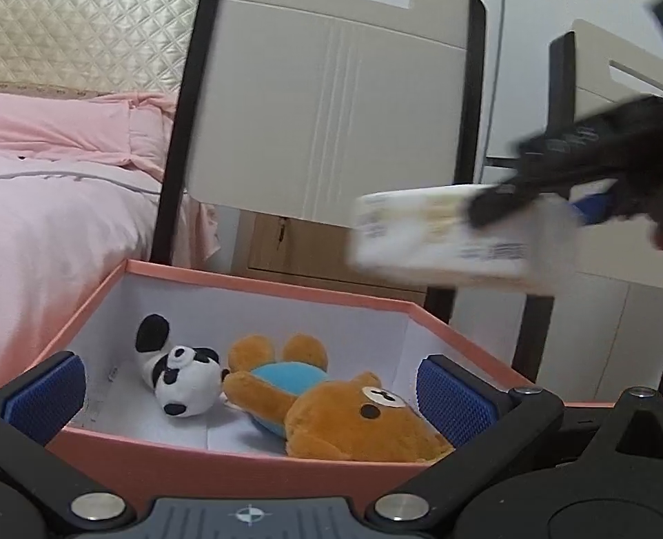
depth reading for point (595, 371): 91 cm
range offset point (640, 354) behind point (404, 58): 26 cm
point (42, 77) z distance from camera: 108 cm
